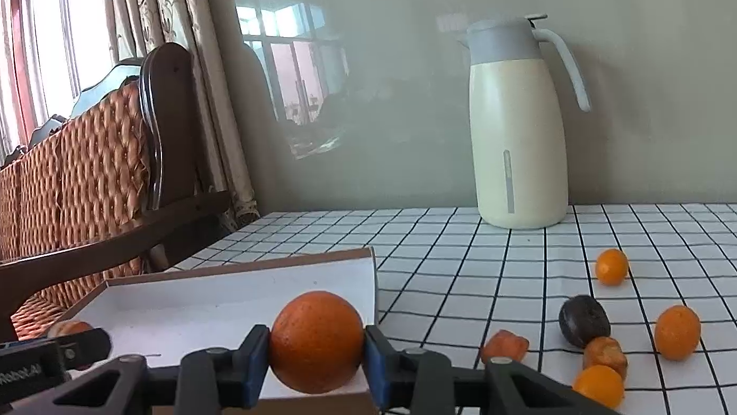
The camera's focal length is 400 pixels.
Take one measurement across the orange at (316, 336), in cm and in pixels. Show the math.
True size ≈ 3.4 cm
Endpoints: (316, 291), (316, 393)
Apparent size = 393 - 291 = 102 px
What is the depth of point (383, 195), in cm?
71.1
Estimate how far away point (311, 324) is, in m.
0.122
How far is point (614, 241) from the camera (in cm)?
36.9
